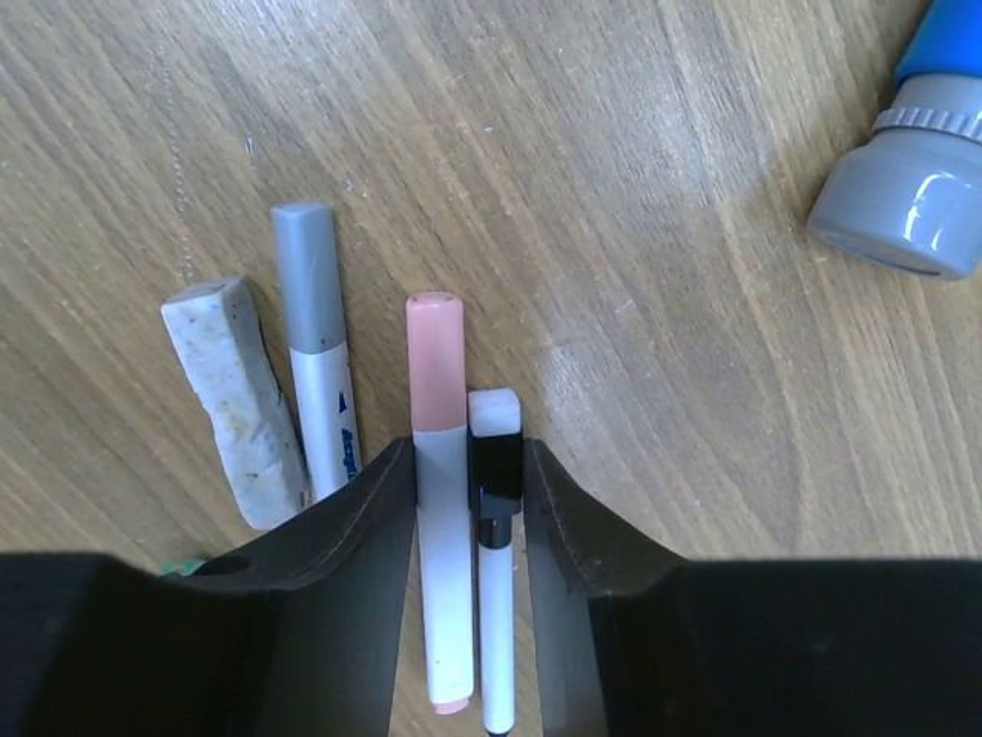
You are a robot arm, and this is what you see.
The white marker seen at (x=304, y=223), left or right of the fingertips, and how much?
A. right: 32 mm
B. left: 32 mm
Answer:
B.
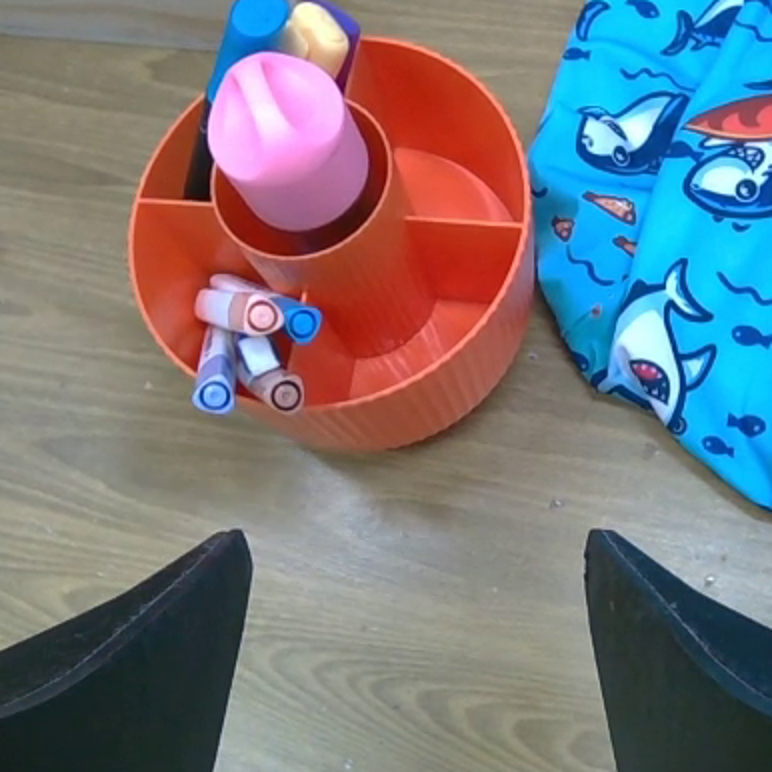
The blue-topped pen seen at (x=261, y=13), left or right of the fingertips, and how much?
A. left: 49 mm
B. right: 49 mm
Answer:
A.
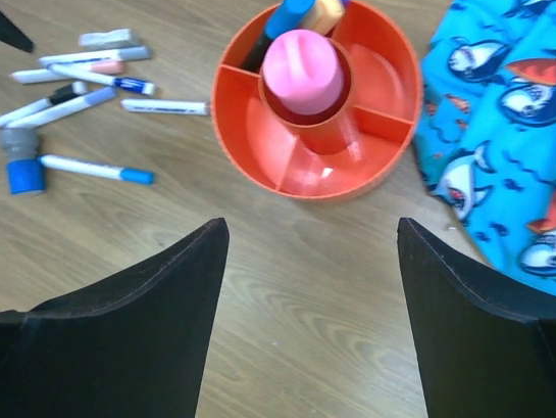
The blue shark-print cloth seen at (x=534, y=132), left or right of the fingertips, and how much?
A. left: 171 mm
B. right: 171 mm
Answer:
B.
